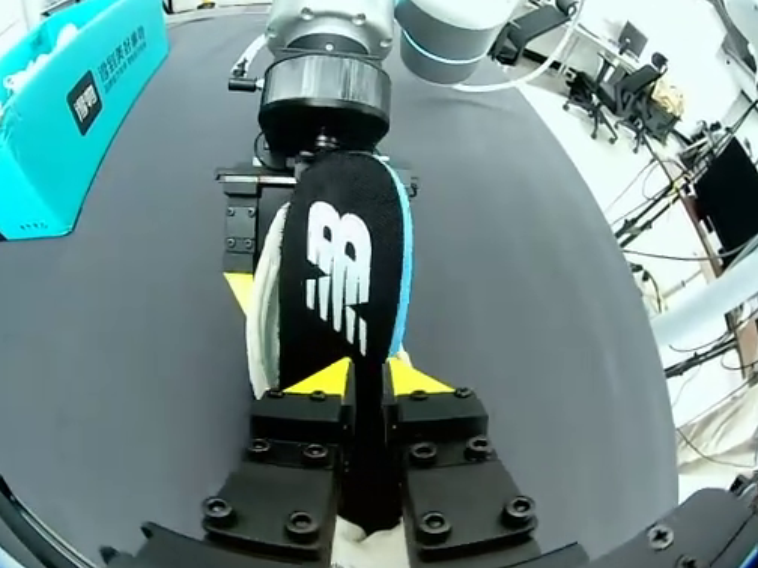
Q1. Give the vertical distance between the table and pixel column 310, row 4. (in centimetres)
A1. Around 17.5 centimetres.

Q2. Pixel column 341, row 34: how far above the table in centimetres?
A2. Around 15.7 centimetres.

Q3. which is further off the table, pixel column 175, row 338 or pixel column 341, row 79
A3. Pixel column 341, row 79.

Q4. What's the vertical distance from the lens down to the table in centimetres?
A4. Around 23.5 centimetres.

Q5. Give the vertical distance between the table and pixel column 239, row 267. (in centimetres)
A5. Around 5.3 centimetres.

